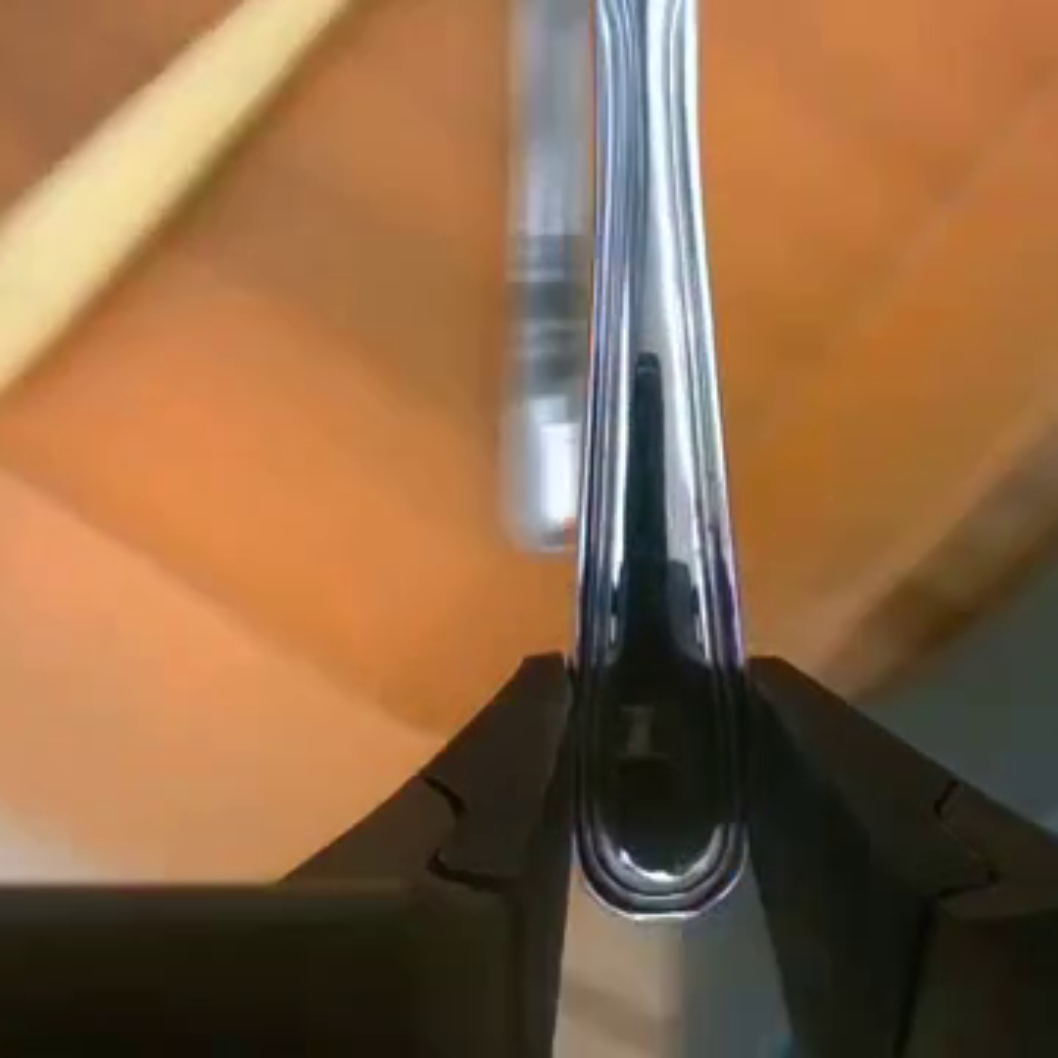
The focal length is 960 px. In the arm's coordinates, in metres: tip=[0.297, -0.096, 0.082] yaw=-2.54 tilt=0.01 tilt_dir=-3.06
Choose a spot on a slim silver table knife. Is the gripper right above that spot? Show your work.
Slim silver table knife: at (642, 442)
Where the gripper would land: (671, 695)
Gap right in the picture ≈ -0.004 m
Gap up in the picture ≈ 0.028 m
Picture right, in the arm's axes = (cos(yaw), sin(yaw)) = (cos(-2.54), sin(-2.54)) = (-0.824, -0.566)
Picture up, in the arm's axes = (-sin(yaw), cos(yaw)) = (0.566, -0.824)
Move = gap right * picture right + gap up * picture up = -0.004 * (-0.824, -0.566) + 0.028 * (0.566, -0.824) = (0.019, -0.021) m
Goal = tip + move = (0.297, -0.096) + (0.019, -0.021) = (0.316, -0.117) m
Distance to move = sqrt(0.019^2 + (-0.021)^2) = 0.028 m
Lined up (within 0.02 m)? 0.028 >= 0.02, so no
